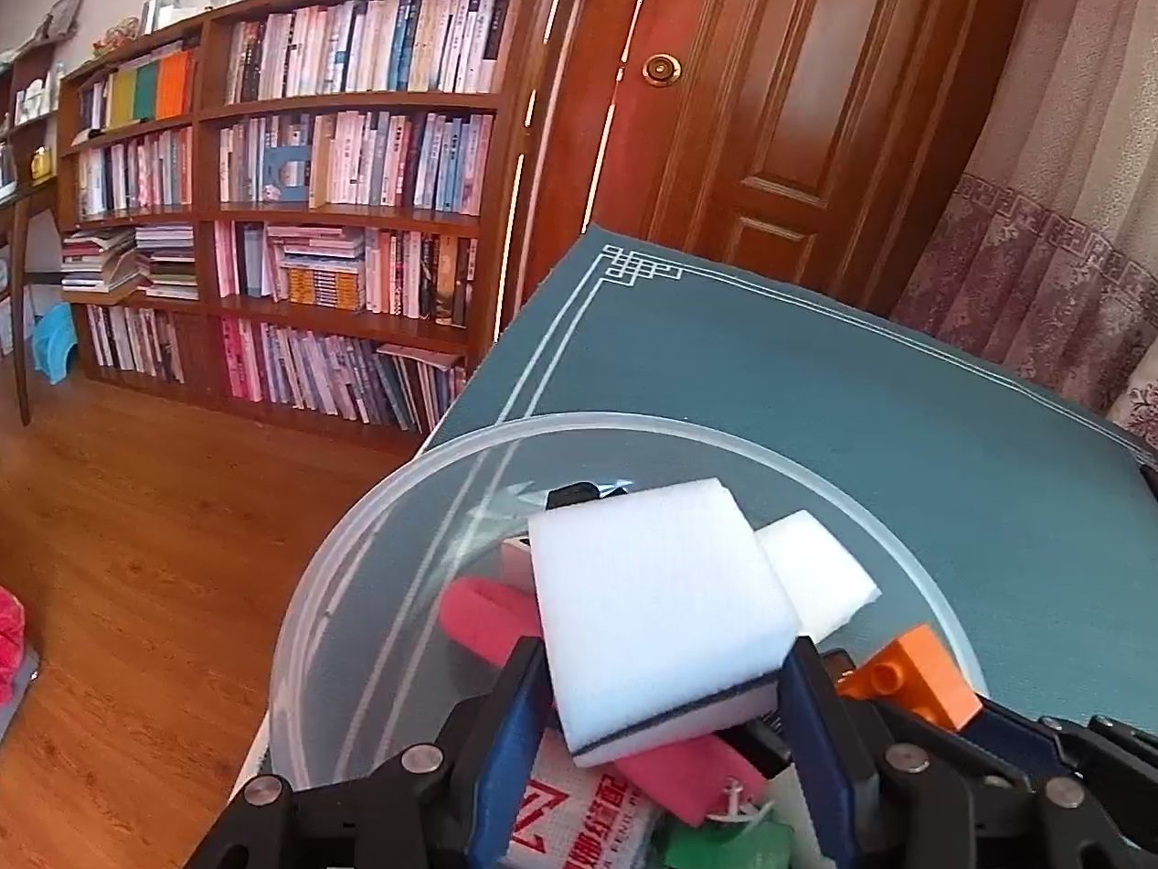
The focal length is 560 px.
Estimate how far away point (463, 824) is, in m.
0.07
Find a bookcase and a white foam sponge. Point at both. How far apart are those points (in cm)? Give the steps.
Bookcase: at (538, 36), depth ≈ 69.1 cm
White foam sponge: at (671, 622), depth ≈ 10.4 cm
Difference in the image plane ≈ 85.2 cm
Depth difference = 69.1 - 10.4 = 58.7 cm
Distance = sqrt(difference in the image plane^2 + depth difference^2) = sqrt(85.2^2 + 58.7^2) = 103.5 cm
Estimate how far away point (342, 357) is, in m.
1.14
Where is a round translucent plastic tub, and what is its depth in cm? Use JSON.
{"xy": [366, 675], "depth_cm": 14.5}
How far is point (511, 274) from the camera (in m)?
1.07
